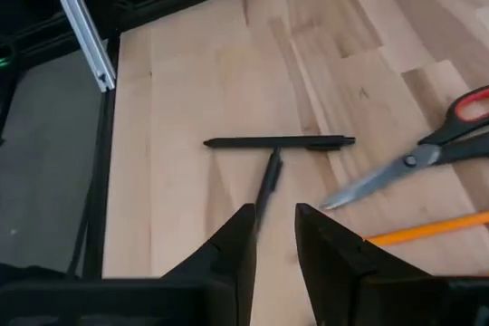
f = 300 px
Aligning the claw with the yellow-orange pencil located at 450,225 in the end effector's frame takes 13.2 cm to the right and 6.0 cm down.
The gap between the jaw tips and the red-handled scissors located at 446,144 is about 19.1 cm.
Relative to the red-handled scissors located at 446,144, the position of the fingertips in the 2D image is lower.
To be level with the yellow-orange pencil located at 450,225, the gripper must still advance 8.5 cm.
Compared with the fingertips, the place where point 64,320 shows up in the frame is lower.
